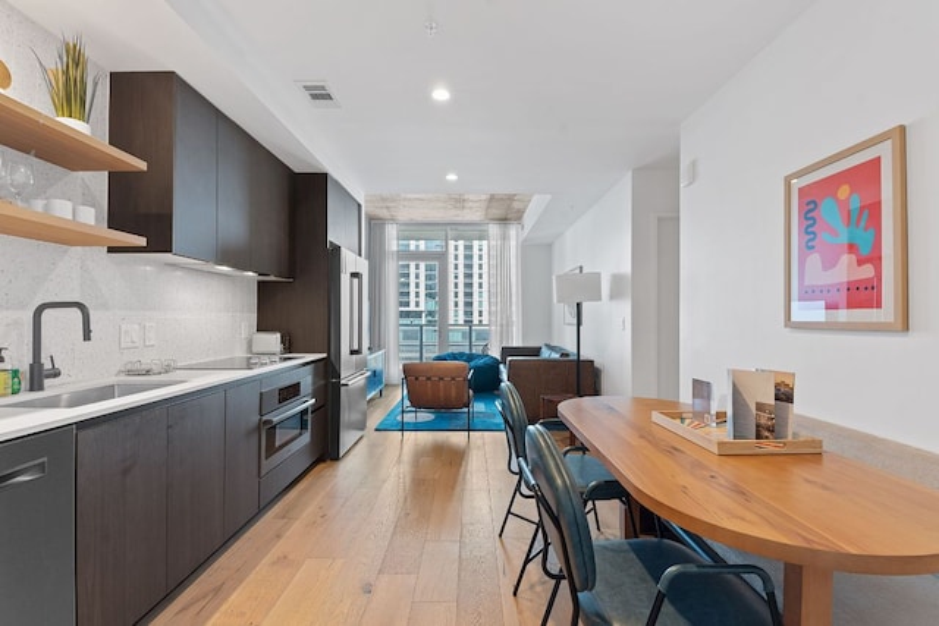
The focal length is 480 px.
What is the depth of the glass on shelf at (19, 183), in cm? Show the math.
Endpoints: (17, 162), (17, 204)
Physical size ≈ 14.8 cm
Apparent size = 204 − 162 = 42 px
Distance from the camera = focal length × physical size / apparent size = 480 × 14.8 / 42 = 169.1 cm
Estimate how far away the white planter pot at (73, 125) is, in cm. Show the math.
Endpoints: (56, 117), (91, 134)
Physical size ≈ 15.1 cm
Apparent size = √((91 − 56)² + (134 − 117)²) = 39 px
Distance from the camera = focal length × physical size / apparent size = 480 × 15.1 / 39 = 185.8 cm
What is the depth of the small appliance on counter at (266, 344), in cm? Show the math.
Endpoints: (250, 343), (282, 343)
Physical size ≈ 24.8 cm
Apparent size = 282 − 250 = 32 px
Distance from the camera = focal length × physical size / apparent size = 480 × 24.8 / 32 = 372.0 cm
